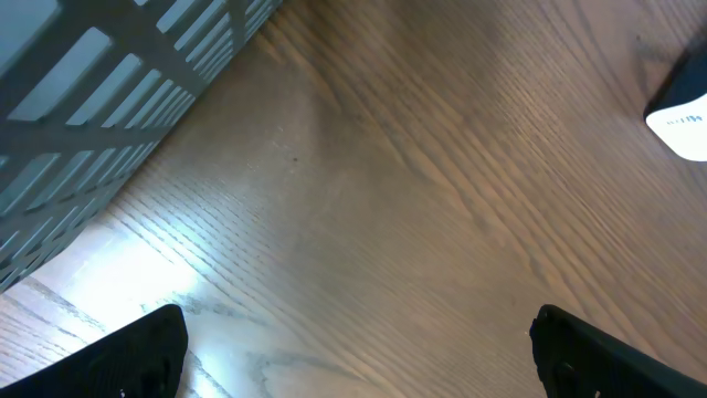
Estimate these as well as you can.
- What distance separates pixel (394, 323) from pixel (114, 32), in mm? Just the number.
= 309
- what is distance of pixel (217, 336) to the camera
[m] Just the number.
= 0.302
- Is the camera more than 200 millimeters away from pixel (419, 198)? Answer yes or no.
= Yes.
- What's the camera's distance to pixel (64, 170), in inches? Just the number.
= 5.5
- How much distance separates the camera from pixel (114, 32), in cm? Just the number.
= 9.8
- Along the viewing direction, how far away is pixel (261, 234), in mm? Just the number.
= 299
